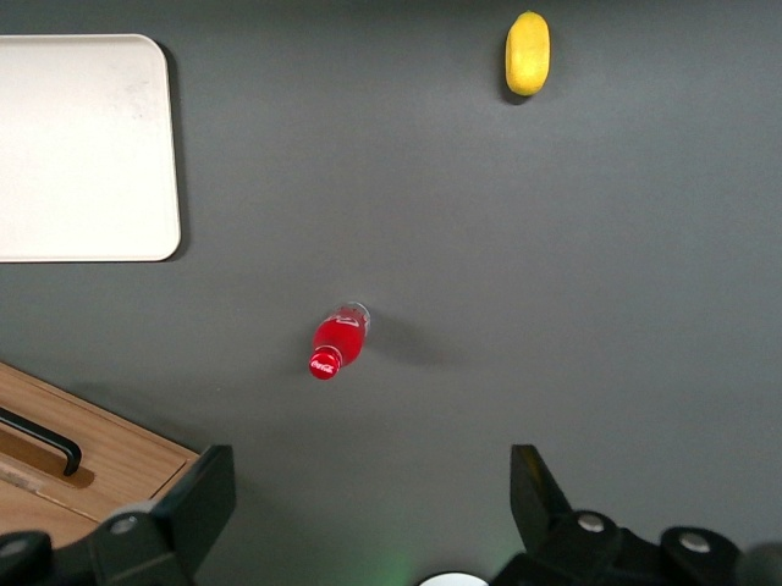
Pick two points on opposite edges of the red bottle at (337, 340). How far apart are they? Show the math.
Real size ≈ 5.3 cm
Edges: (315, 332), (361, 349)
Apparent size = sqrt((361 - 315)^2 + (349 - 332)^2) = 49 px
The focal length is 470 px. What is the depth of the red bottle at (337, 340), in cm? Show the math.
Depth = focal length * real size / apparent size = 470 * 5.3 / 49 = 50.8 cm
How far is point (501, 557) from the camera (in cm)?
67.5
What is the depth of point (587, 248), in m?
0.60
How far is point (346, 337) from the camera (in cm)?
49.7
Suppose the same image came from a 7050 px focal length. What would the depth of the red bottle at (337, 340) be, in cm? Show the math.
Depth = focal length * real size / apparent size = 7050 * 5.3 / 49 = 762.6 cm
